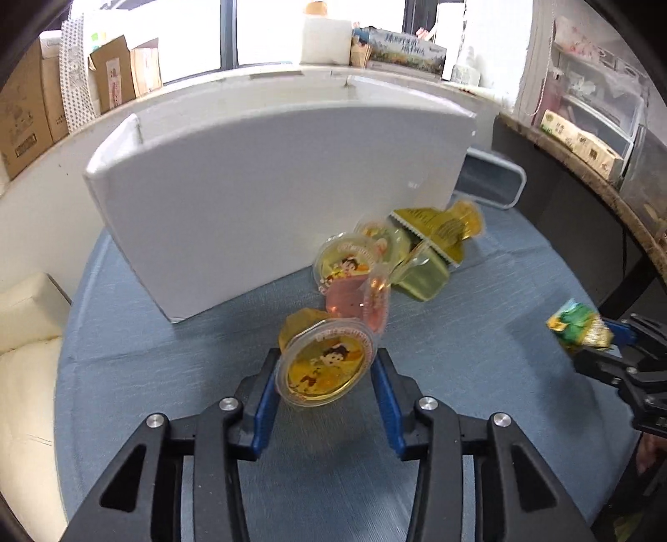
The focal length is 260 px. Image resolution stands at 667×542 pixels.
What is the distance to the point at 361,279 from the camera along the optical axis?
149 millimetres

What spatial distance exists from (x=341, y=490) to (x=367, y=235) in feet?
0.538

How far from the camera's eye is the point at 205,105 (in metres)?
0.208

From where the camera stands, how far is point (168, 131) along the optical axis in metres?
0.206

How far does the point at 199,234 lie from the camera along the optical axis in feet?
0.406

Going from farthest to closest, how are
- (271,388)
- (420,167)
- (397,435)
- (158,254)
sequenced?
(420,167)
(158,254)
(271,388)
(397,435)

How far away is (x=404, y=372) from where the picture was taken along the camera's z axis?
0.480 ft

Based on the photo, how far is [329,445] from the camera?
0.118m

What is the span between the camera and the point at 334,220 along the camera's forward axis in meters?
0.174

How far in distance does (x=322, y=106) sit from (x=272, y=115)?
0.027 meters

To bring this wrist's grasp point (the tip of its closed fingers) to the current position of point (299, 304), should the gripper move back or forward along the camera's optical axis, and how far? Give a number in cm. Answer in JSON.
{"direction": "forward", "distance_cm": 4.4}

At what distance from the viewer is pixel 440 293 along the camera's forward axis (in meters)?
0.186

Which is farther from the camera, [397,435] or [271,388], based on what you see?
[271,388]

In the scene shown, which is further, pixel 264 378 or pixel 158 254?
pixel 158 254

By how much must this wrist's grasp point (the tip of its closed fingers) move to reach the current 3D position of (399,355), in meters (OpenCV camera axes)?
(0.045, 0.007, 0.024)

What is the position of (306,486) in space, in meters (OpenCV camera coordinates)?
(-0.012, 0.102, 0.103)

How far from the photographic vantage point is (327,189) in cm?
15.0

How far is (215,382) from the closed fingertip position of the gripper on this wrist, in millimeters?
71

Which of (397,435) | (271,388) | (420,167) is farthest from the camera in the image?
(420,167)

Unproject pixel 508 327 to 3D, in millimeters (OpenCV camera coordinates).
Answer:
(145, 31, 169)

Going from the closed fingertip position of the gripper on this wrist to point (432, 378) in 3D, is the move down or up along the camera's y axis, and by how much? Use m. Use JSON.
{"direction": "down", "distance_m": 0.021}

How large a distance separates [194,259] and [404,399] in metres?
0.129

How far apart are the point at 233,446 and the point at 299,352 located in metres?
0.044

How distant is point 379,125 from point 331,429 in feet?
0.588

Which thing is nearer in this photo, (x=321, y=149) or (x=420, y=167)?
(x=321, y=149)

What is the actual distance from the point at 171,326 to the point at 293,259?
0.101m

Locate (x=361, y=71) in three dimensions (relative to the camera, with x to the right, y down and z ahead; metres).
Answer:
(0.058, -0.392, 0.335)
